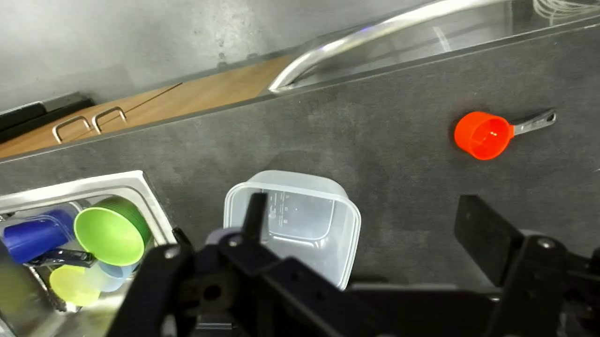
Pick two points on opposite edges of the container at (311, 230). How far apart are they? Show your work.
Physical size: about 16.5 cm
Edge pixels: (239, 183), (357, 245)
Apparent size = sqrt((357 - 239)^2 + (245 - 183)^2) = 133 px
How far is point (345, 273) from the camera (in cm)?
45.5
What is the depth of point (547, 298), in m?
0.08
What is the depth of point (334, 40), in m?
0.49
